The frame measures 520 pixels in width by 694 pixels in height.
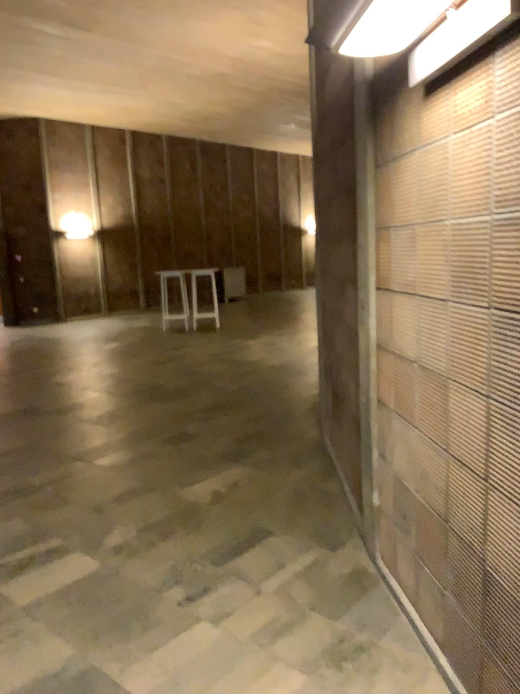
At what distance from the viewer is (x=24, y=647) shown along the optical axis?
2.30 m

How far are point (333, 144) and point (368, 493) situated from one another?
218 cm

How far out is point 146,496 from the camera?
12.1 feet

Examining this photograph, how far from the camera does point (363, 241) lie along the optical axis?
2617 millimetres

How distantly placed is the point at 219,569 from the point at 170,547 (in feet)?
1.16

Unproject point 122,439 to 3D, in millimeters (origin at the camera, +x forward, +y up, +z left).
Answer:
(4785, -778, 1150)

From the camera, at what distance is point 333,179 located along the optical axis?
3.75 m

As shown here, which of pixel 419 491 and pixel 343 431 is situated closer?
pixel 419 491

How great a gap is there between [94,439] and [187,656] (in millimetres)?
2858

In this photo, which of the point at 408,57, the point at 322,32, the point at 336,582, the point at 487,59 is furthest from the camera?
the point at 336,582

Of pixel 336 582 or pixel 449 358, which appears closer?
pixel 449 358

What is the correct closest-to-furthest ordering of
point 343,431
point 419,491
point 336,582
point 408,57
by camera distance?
point 408,57 < point 419,491 < point 336,582 < point 343,431

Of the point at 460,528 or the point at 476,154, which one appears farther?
the point at 460,528

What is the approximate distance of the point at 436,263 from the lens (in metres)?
1.91

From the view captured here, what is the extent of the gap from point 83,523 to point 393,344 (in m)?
2.11

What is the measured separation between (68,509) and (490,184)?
9.98 ft

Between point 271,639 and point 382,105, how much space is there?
2.16 meters

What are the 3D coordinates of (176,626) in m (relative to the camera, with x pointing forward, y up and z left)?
(2.38, -1.15, 0.35)

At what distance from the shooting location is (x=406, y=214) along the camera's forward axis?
84.1 inches

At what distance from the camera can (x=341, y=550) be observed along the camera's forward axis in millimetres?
2914

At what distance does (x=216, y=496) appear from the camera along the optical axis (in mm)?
3633

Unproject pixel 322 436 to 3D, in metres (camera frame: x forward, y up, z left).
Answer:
(4.46, -0.70, -0.47)

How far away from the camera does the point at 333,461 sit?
4047 mm
